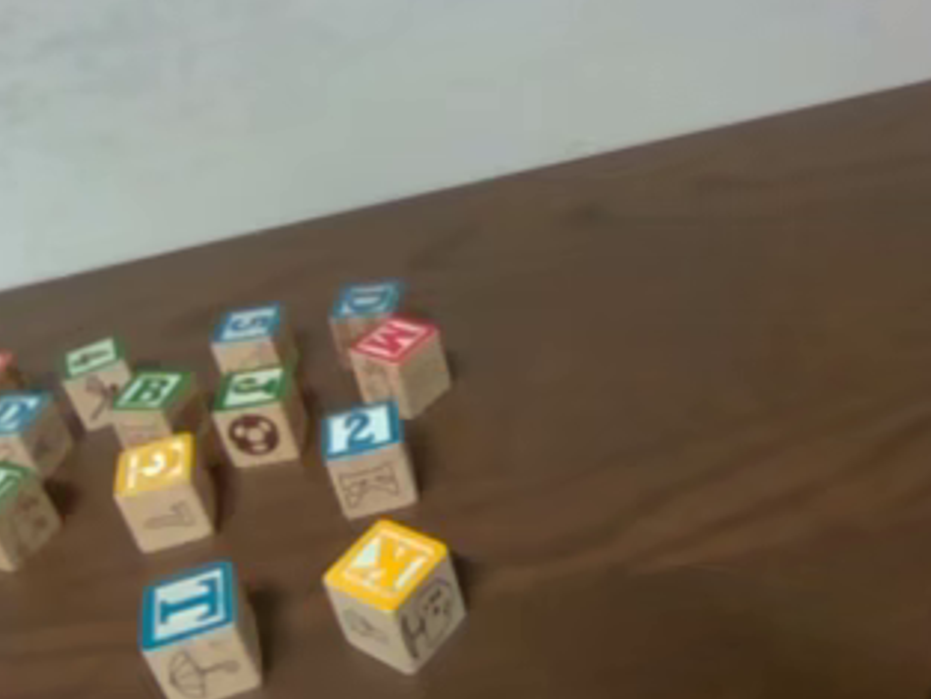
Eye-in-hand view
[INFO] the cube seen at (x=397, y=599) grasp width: 4.1cm
